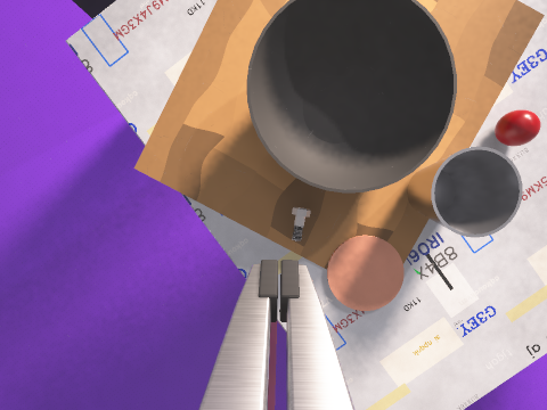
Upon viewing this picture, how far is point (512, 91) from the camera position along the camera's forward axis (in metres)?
0.331

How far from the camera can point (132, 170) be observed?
42.16 inches

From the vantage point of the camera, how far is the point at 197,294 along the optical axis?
3.589ft

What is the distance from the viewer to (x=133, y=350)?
3.654 ft

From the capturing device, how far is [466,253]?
34.4 centimetres

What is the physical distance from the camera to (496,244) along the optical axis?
0.343 meters

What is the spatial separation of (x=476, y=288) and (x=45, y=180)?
134.6 centimetres

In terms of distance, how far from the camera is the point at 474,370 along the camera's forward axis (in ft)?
1.158

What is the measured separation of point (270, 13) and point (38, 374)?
1505 mm

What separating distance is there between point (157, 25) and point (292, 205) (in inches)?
10.45

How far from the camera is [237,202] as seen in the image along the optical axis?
345 mm

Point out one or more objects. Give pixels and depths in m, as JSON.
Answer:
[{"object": "bowl", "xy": [351, 90], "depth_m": 0.330}, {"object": "cup", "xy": [468, 191], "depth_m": 0.315}, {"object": "coaster", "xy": [365, 272], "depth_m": 0.343}, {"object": "bolt", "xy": [299, 222], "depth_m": 0.330}, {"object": "ball", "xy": [517, 128], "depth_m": 0.299}]

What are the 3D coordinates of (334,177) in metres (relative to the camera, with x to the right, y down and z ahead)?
(0.065, -0.030, 0.303)

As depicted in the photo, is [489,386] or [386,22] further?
[489,386]

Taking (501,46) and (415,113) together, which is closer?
(415,113)

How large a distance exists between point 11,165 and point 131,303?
0.682 m

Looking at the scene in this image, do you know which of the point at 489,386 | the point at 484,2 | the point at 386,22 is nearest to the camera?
the point at 386,22

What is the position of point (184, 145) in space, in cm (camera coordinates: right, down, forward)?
(-10.8, -7.2, 34.3)
